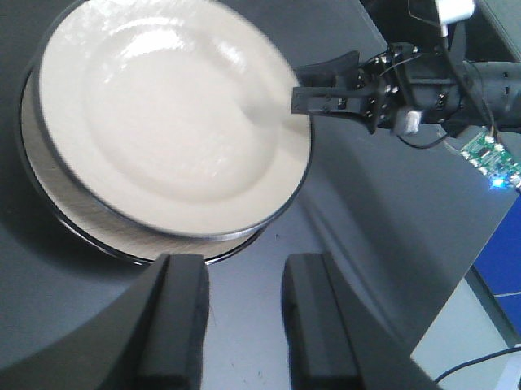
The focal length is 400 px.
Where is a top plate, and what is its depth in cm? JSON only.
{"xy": [162, 113], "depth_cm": 34.0}
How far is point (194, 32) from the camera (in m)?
0.356
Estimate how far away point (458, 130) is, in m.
0.380
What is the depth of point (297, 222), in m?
0.433
